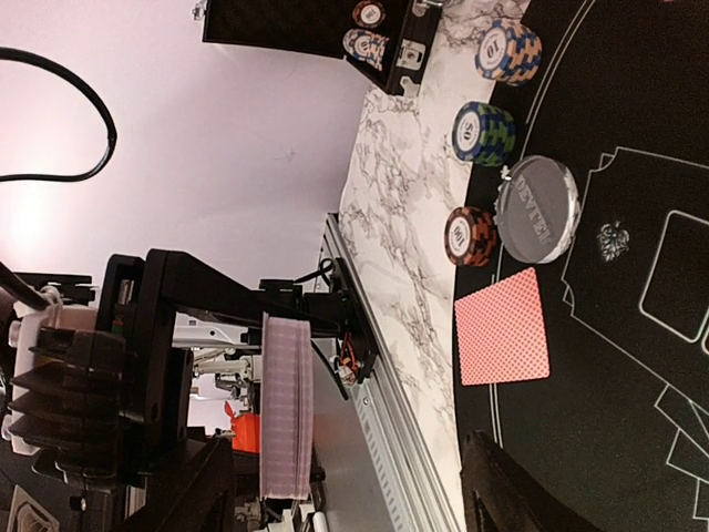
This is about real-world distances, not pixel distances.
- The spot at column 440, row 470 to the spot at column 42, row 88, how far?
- ~73.6 centimetres
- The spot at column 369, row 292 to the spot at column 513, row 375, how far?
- ~26.8 centimetres
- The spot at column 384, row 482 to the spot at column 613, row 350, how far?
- ~32.5 centimetres
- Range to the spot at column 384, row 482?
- ~38.2 centimetres
